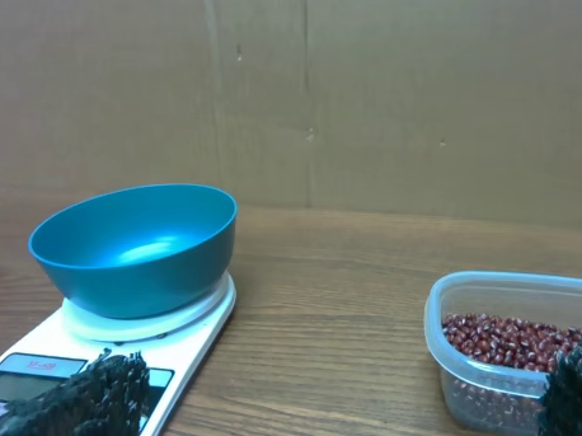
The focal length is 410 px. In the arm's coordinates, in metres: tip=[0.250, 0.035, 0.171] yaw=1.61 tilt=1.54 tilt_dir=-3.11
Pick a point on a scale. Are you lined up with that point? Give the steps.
Scale: pixel (61, 347)
Where the gripper would land if lowered straight down: below the image
Gap right in the image: about -0.231 m
Gap up in the image: about 0.181 m
Image right, in the arm's axes = (cos(yaw), sin(yaw)) = (cos(1.61), sin(1.61)) = (-0.039, 0.999)
Image up, in the arm's axes = (-sin(yaw), cos(yaw)) = (-0.999, -0.039)
Move = gap right * image right + gap up * image up = -0.231 * (-0.039, 0.999) + 0.181 * (-0.999, -0.039) = (-0.172, -0.238) m
Target = tip + move = (0.250, 0.035) + (-0.172, -0.238) = (0.078, -0.203) m
Distance to move = sqrt((-0.172)^2 + (-0.238)^2) = 0.294 m
Lined up (within 0.02 m)? 0.294 >= 0.02, so no
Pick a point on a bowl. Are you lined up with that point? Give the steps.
Bowl: pixel (120, 243)
Where the gripper would land if lowered straight down: below the image
Gap right in the image: about -0.234 m
Gap up in the image: about 0.296 m
Image right, in the arm's axes = (cos(yaw), sin(yaw)) = (cos(1.61), sin(1.61)) = (-0.039, 0.999)
Image up, in the arm's axes = (-sin(yaw), cos(yaw)) = (-0.999, -0.039)
Move = gap right * image right + gap up * image up = -0.234 * (-0.039, 0.999) + 0.296 * (-0.999, -0.039) = (-0.287, -0.245) m
Target = tip + move = (0.250, 0.035) + (-0.287, -0.245) = (-0.037, -0.210) m
Distance to move = sqrt((-0.287)^2 + (-0.245)^2) = 0.377 m
Lined up (within 0.02 m)? 0.377 >= 0.02, so no
